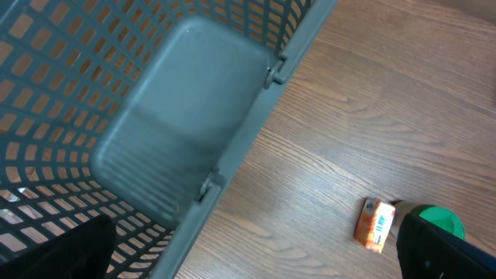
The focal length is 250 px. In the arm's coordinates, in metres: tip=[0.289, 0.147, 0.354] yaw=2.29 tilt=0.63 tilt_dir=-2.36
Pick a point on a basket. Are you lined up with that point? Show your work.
Basket: pixel (143, 80)
Where the gripper would land if it went straight down: (258, 194)
Gap right in the image ~ -0.214 m
Gap up in the image ~ 0.206 m
Image right, in the arm's axes = (cos(yaw), sin(yaw)) = (cos(2.29), sin(2.29)) = (-0.659, 0.752)
Image up, in the arm's axes = (-sin(yaw), cos(yaw)) = (-0.752, -0.659)
Move = gap right * image right + gap up * image up = -0.214 * (-0.659, 0.752) + 0.206 * (-0.752, -0.659) = (-0.014, -0.297) m
New position = tip + move = (0.289, 0.147) + (-0.014, -0.297) = (0.275, -0.150) m
Distance to move = sqrt((-0.014)**2 + (-0.297)**2) = 0.297 m
Lined up (within 0.02 m)? 0.297 >= 0.02, so no
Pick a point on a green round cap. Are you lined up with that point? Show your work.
Green round cap: pixel (436, 214)
Where the gripper would land if it went straight down: (258, 194)
Gap right in the image ~ 0.252 m
Gap up in the image ~ -0.024 m
Image right, in the arm's axes = (cos(yaw), sin(yaw)) = (cos(2.29), sin(2.29)) = (-0.659, 0.752)
Image up, in the arm's axes = (-sin(yaw), cos(yaw)) = (-0.752, -0.659)
Move = gap right * image right + gap up * image up = 0.252 * (-0.659, 0.752) + (-0.024) * (-0.752, -0.659) = (-0.148, 0.205) m
New position = tip + move = (0.289, 0.147) + (-0.148, 0.205) = (0.141, 0.352) m
Distance to move = sqrt((-0.148)**2 + 0.205**2) = 0.253 m
Lined up (within 0.02 m)? 0.253 >= 0.02, so no
